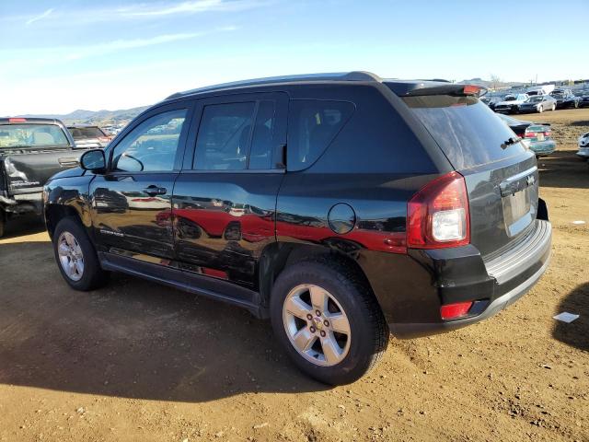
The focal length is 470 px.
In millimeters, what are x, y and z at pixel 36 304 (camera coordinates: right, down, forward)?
(-2536, 818, 4637)

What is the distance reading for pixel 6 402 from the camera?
3035 mm

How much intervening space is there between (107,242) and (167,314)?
91 cm

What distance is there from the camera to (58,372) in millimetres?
3357

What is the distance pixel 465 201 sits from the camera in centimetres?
254

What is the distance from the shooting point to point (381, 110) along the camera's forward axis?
9.00ft

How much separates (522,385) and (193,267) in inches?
94.9

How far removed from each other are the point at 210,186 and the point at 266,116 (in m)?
0.65

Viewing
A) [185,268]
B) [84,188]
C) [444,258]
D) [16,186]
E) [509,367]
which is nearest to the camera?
[444,258]

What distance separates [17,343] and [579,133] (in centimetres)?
2170

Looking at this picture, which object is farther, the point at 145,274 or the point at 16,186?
the point at 16,186

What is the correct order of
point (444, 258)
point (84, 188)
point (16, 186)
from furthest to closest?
1. point (16, 186)
2. point (84, 188)
3. point (444, 258)

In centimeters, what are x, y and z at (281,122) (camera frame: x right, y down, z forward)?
(-9, -66, 318)

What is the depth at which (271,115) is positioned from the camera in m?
3.25

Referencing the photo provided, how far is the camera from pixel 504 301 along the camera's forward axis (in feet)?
8.88

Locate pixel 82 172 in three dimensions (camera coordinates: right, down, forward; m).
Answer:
(-2.11, -0.48, 4.70)

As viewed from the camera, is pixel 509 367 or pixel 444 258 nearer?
pixel 444 258

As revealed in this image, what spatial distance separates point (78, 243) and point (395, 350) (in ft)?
10.6

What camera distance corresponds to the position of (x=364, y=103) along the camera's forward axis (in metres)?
2.81

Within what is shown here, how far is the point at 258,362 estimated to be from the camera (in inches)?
133

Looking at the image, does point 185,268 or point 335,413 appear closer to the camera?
point 335,413

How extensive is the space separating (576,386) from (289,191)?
2.12 metres

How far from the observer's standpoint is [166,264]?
12.8 feet
